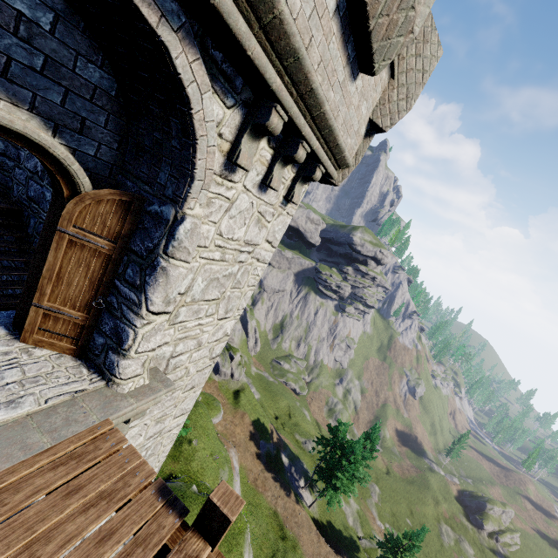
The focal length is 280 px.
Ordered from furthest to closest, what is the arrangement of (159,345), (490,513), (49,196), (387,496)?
(490,513), (387,496), (49,196), (159,345)

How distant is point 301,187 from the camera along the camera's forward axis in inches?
220

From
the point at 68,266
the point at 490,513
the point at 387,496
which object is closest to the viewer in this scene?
the point at 68,266

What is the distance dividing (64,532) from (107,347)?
81.0 inches

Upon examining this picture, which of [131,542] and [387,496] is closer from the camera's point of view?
[131,542]

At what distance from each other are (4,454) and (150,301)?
2.00 meters

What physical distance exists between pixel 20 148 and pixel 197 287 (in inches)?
295

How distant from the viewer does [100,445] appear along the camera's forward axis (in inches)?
129

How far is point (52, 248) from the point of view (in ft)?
11.9

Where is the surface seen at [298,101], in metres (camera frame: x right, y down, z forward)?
(0.25, -2.30, 3.62)

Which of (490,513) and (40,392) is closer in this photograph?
(40,392)

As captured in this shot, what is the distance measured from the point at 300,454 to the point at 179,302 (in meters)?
53.7

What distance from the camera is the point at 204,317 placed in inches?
213

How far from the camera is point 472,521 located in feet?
206

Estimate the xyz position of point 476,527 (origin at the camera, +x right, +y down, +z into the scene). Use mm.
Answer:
(43818, 55232, 61906)

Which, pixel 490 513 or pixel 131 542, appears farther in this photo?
pixel 490 513

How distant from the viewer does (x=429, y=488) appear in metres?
65.4

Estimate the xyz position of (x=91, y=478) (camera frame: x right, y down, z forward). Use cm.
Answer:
(-198, 210, 294)

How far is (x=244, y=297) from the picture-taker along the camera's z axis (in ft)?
21.2

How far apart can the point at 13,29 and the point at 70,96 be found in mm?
603

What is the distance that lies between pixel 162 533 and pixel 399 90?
7708 millimetres

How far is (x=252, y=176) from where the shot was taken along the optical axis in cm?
429

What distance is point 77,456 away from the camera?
10.0 ft
